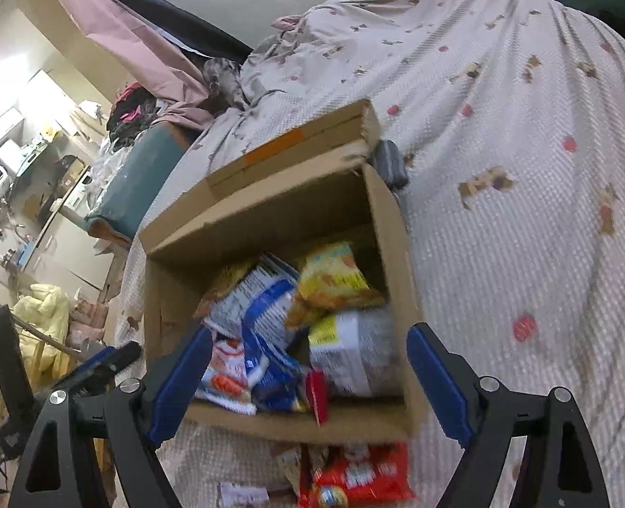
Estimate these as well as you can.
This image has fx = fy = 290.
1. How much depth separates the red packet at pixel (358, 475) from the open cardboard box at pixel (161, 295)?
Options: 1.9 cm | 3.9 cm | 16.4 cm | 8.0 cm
16.4 cm
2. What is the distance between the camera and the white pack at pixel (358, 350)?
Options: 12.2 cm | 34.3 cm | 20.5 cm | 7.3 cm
20.5 cm
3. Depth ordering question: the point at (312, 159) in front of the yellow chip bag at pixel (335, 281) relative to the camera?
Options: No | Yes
No
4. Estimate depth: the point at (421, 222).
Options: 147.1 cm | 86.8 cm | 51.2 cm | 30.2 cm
30.2 cm
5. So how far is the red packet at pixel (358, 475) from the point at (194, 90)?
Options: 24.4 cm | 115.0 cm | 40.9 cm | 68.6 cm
115.0 cm
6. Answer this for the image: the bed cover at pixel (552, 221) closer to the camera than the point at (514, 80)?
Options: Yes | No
Yes
